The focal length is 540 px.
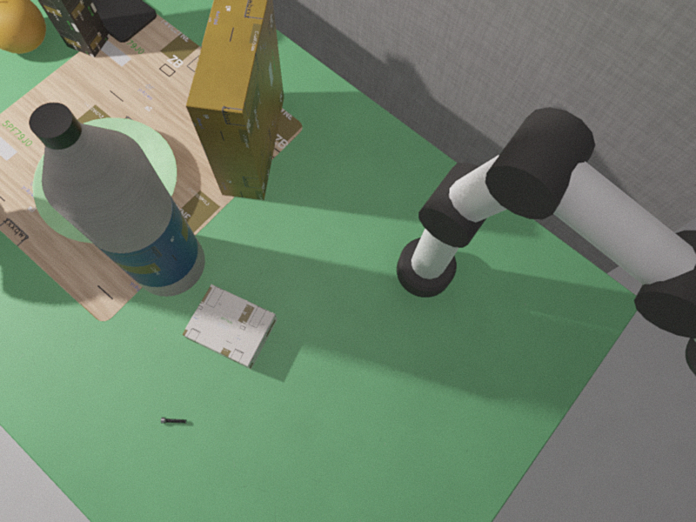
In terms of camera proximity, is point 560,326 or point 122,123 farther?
point 122,123

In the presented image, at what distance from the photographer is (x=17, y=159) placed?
717mm

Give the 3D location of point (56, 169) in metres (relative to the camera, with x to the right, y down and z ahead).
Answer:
(-0.222, -0.070, 0.412)

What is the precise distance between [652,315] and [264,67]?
0.46 meters

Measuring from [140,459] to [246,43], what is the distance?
46.5cm

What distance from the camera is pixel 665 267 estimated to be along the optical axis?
37.3 cm

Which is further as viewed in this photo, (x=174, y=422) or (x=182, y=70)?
(x=182, y=70)

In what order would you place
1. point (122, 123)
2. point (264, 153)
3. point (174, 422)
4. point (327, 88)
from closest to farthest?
point (174, 422) < point (264, 153) < point (122, 123) < point (327, 88)

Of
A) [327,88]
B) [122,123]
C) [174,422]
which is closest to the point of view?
[174,422]

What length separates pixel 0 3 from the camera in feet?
2.33

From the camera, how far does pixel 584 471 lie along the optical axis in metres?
1.22

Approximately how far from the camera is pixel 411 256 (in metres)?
0.66

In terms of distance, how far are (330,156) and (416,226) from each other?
154mm

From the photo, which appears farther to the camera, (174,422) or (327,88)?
(327,88)

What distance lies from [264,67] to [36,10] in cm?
38.5

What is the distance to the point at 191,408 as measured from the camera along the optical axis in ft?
2.04

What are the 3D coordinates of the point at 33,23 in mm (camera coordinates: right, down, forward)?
(-427, -323, 732)

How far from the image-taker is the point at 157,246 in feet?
1.75

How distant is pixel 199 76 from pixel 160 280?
0.739ft

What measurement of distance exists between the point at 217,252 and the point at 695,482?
1209mm

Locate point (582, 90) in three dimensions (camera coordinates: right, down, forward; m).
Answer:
(0.331, -0.240, 0.761)

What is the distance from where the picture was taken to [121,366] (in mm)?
634

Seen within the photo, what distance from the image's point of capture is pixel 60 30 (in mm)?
745
